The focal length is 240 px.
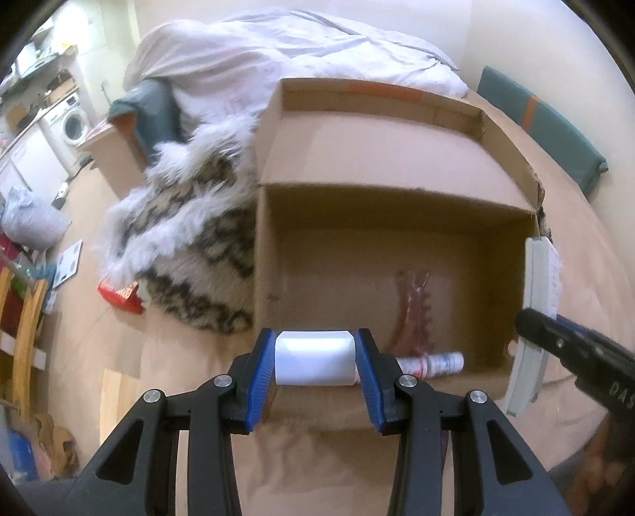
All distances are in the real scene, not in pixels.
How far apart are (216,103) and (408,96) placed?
322 mm

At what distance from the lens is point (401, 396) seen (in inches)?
2.71

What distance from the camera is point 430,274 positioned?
10.52 inches

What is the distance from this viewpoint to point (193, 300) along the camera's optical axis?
0.25m

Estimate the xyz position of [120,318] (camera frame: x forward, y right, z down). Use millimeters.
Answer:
(723, -764, 191)

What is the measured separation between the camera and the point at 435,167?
0.641 ft

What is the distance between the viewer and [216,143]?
7.73 inches

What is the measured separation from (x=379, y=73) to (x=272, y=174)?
81.3cm

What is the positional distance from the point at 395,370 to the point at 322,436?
19.0 cm

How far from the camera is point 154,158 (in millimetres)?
273

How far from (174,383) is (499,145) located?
50.6 centimetres

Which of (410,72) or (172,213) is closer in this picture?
(172,213)

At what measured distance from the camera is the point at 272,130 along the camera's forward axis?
208mm

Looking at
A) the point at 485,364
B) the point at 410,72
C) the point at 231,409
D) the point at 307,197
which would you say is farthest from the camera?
the point at 410,72

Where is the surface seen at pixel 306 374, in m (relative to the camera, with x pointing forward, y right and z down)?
(0.108, -0.004, 0.049)

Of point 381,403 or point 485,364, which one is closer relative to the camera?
point 381,403

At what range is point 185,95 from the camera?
335 mm
